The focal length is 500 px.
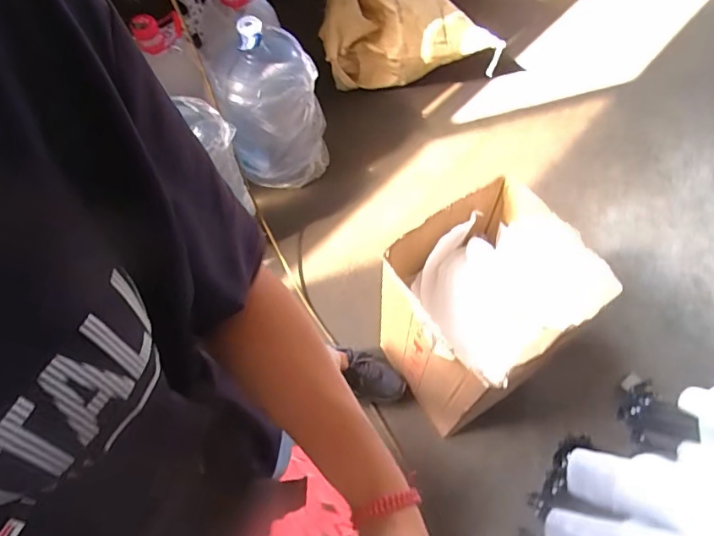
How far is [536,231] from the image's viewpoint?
91.1 cm

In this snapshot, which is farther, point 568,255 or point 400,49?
point 400,49

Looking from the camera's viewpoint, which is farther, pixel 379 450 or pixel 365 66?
pixel 365 66

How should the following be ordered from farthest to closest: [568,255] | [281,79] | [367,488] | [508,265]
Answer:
[281,79], [508,265], [568,255], [367,488]

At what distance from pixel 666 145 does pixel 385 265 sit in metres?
1.155

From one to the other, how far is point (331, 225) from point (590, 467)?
1.061 m

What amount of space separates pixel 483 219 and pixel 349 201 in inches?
24.47

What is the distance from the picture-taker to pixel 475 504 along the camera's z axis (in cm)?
113.1

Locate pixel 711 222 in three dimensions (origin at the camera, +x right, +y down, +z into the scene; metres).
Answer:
(1.053, -0.137, 1.458)

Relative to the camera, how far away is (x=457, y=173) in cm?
159.8

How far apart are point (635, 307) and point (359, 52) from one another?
109.4 cm

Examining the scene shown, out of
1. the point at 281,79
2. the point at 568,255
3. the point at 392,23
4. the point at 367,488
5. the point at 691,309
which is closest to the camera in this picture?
the point at 367,488

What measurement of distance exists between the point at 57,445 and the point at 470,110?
5.301 ft

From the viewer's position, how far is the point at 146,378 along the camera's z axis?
0.221 meters

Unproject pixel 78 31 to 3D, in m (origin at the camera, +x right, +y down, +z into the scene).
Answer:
(-0.102, -0.087, 0.178)

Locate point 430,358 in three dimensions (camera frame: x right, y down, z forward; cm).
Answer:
(13.6, 16.6, 92.7)

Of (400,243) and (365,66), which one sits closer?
(400,243)

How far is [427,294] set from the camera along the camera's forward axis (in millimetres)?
1012

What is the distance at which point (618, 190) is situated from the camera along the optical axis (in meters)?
1.470

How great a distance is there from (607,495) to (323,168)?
46.97 inches

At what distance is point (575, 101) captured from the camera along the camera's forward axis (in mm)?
1577

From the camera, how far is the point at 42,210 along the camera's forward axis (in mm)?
176

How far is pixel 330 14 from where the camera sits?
4.558 ft
